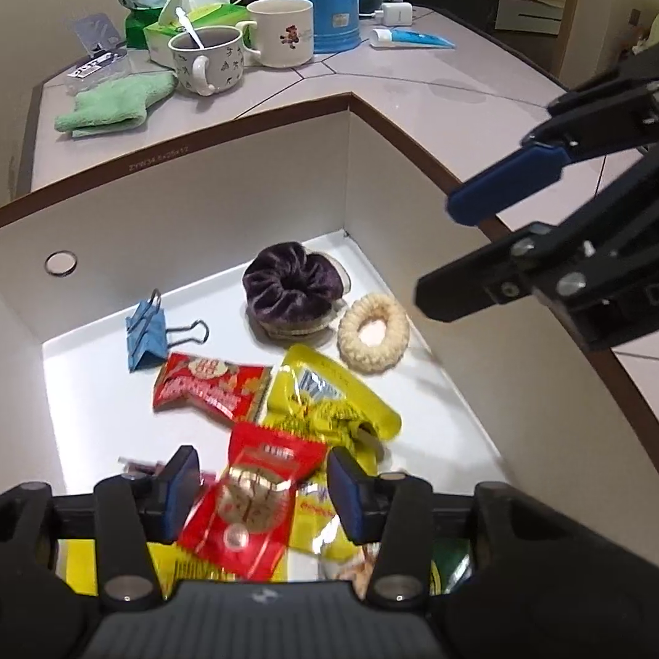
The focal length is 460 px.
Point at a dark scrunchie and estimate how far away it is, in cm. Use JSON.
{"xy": [291, 285], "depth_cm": 27.7}
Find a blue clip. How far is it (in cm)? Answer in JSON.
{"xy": [148, 346], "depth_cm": 27.4}
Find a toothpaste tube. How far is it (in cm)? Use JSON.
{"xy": [381, 37], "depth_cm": 52.0}
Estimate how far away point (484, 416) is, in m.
0.238
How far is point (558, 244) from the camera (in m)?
0.089
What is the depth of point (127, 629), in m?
0.051
